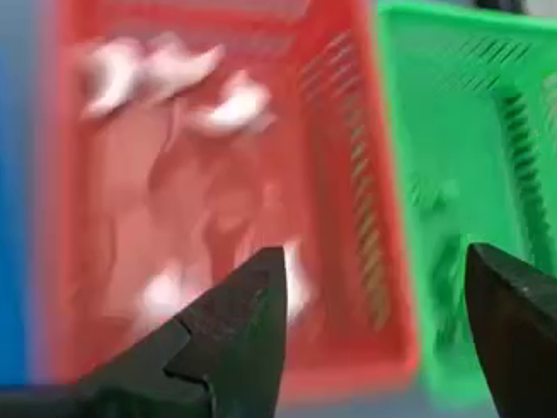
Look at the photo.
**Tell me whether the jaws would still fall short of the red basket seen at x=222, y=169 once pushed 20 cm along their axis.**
no

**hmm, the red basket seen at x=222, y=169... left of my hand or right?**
left

